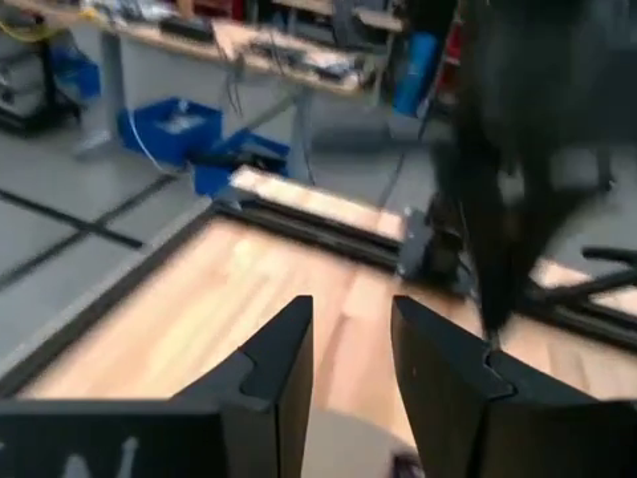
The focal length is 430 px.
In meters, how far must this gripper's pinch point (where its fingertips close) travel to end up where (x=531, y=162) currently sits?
0.11

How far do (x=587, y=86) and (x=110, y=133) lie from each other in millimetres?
2927

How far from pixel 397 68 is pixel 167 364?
4026mm

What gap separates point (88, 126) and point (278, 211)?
2.64m

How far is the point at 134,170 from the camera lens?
2472mm

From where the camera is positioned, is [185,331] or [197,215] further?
[197,215]

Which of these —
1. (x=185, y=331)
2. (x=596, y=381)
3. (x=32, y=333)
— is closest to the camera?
(x=185, y=331)

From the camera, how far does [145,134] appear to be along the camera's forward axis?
2.52 m

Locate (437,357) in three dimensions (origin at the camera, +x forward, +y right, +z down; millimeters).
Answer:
(73, 20, 20)

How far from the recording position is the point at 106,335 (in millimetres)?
471

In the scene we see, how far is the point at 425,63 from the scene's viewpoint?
12.640 ft

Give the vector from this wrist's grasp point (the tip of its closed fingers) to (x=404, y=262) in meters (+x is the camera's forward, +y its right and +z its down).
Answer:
(0.537, 0.119, 0.015)

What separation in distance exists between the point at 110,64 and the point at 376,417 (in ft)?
8.91

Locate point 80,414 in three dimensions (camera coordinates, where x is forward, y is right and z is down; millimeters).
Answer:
(34, -19, 14)

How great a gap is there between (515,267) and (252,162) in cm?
225.1

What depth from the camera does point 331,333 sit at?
1.752 ft

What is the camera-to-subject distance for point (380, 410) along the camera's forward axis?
17.82 inches

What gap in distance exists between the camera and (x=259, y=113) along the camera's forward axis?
337.7 centimetres

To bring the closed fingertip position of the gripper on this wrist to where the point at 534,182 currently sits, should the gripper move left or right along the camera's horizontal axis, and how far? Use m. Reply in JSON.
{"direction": "right", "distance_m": 0.077}

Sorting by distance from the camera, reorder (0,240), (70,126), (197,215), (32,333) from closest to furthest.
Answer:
1. (197,215)
2. (32,333)
3. (0,240)
4. (70,126)

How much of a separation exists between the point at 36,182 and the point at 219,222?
2011mm

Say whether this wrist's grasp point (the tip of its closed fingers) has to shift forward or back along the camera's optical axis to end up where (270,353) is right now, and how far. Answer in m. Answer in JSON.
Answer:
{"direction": "back", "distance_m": 0.036}

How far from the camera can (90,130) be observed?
2.79 metres

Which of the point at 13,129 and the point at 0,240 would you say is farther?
the point at 13,129

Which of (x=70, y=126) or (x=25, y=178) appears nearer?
(x=25, y=178)

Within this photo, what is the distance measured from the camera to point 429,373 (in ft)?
0.26

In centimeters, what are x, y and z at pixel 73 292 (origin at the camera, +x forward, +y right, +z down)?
(162.6, -93.8, 20.6)
